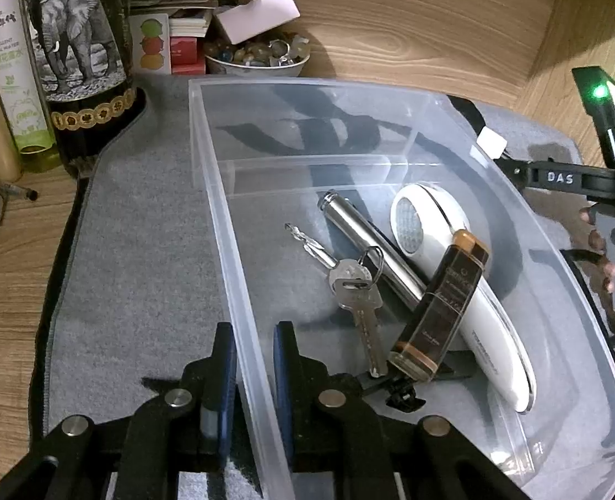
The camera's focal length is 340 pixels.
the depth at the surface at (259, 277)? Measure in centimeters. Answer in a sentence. The surface at (259, 277) lies at roughly 18 cm from the camera.
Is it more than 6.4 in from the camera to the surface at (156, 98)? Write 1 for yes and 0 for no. 1
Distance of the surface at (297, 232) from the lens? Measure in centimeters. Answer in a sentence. The camera is separated from the surface at (297, 232) by 20 cm.
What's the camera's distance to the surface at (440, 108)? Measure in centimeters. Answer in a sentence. Looking through the camera, the surface at (440, 108) is about 20 cm away.
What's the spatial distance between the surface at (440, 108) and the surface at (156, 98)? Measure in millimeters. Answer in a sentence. A string stretched from the surface at (440, 108) to the surface at (156, 98) would measure 214 mm.
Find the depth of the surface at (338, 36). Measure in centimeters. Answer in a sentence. The camera sees the surface at (338, 36) at a depth of 36 cm.
